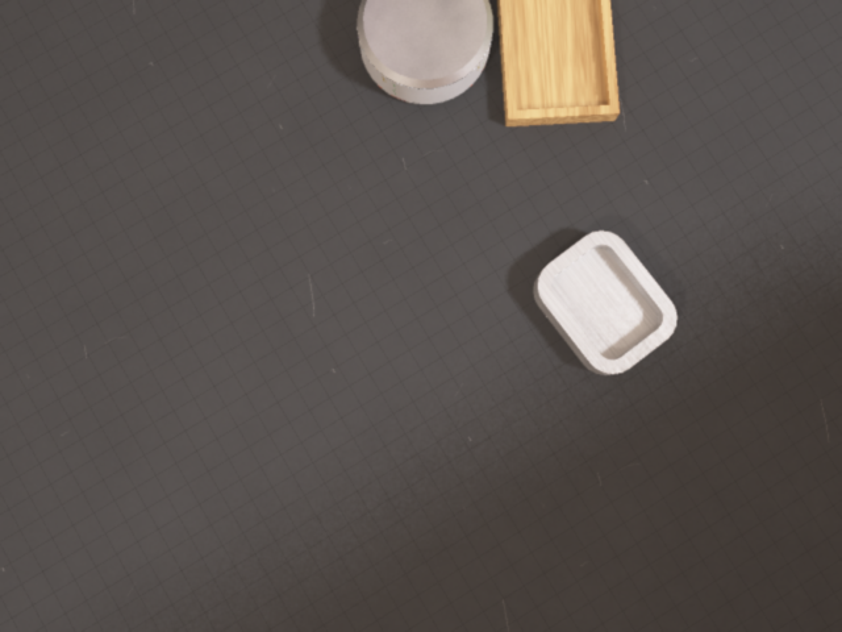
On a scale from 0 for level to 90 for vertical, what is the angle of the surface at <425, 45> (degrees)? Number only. 0
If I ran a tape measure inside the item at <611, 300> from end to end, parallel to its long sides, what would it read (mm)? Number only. 64
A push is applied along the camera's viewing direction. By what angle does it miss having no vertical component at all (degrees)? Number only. 84
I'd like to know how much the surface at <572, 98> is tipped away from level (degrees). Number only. 0
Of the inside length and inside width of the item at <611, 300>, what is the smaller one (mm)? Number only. 47
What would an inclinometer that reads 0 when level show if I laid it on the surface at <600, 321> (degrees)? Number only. 0
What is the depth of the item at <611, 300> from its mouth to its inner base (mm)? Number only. 13
